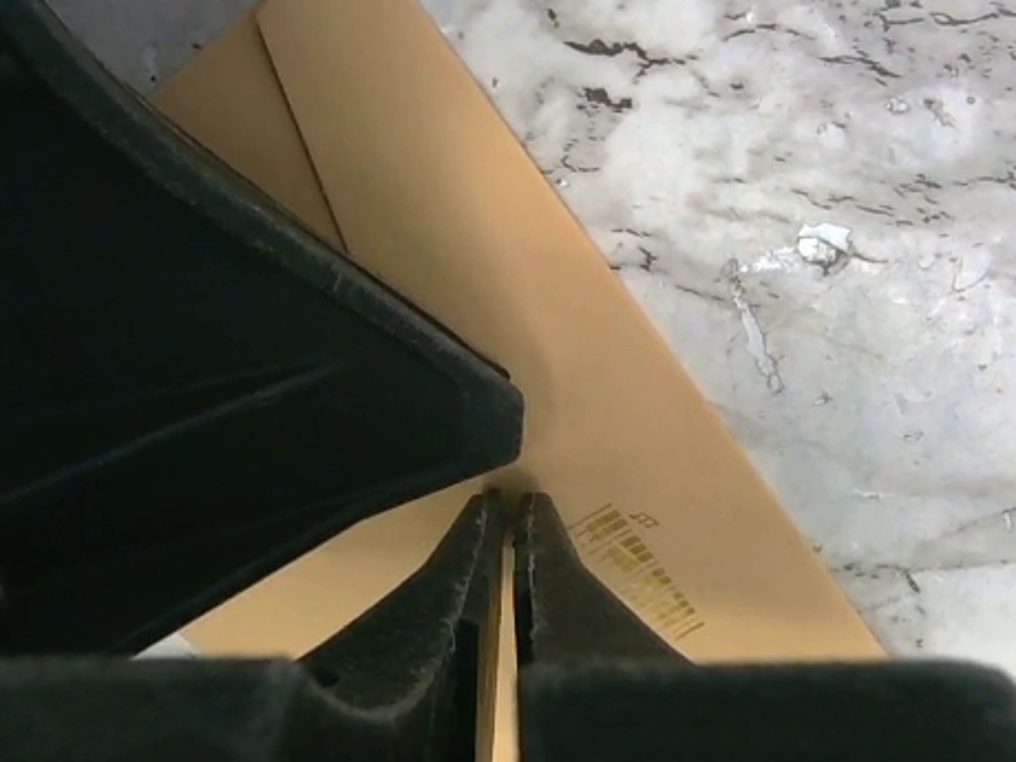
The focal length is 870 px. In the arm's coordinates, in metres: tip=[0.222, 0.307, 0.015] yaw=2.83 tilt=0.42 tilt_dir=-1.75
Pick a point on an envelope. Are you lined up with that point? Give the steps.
Envelope: pixel (334, 96)
Where the gripper would land: (517, 505)
Offset right in the image ≈ -0.023 m
Offset up in the image ≈ 0.069 m
Image right, in the arm's axes = (cos(yaw), sin(yaw)) = (cos(2.83), sin(2.83)) = (-0.952, 0.307)
Image up, in the arm's axes = (-sin(yaw), cos(yaw)) = (-0.307, -0.952)
Move = offset right · image right + offset up · image up = -0.023 · (-0.952, 0.307) + 0.069 · (-0.307, -0.952) = (0.001, -0.073) m
Goal = tip + move = (0.222, 0.307) + (0.001, -0.073) = (0.223, 0.234) m
Distance to move = √(0.001² + (-0.073)²) = 0.073 m
Lined up (within 0.02 m)? 0.073 ≥ 0.02, so no
